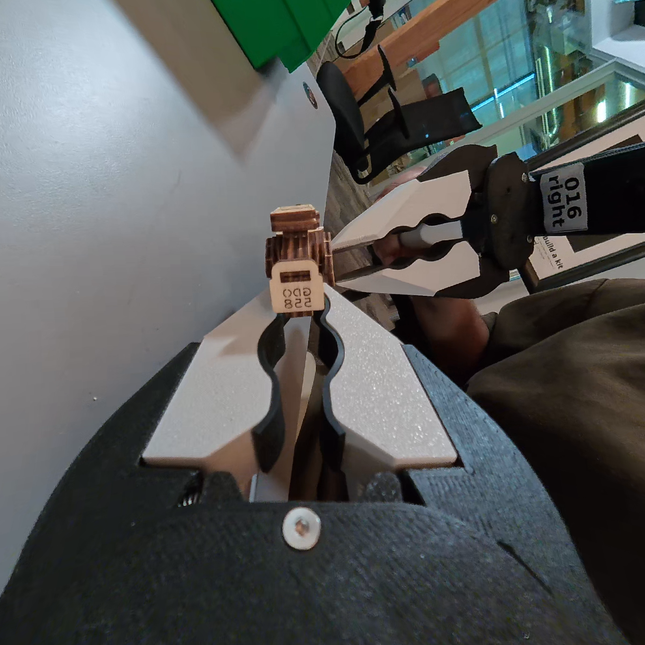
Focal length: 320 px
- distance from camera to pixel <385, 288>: 17.4 cm
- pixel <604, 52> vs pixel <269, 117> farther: pixel <604, 52>
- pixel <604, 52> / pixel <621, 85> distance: 33.3 cm
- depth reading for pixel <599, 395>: 22.6 cm
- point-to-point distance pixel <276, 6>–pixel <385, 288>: 25.1 cm
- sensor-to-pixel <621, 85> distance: 294.5 cm
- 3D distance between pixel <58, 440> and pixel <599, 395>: 29.5 cm
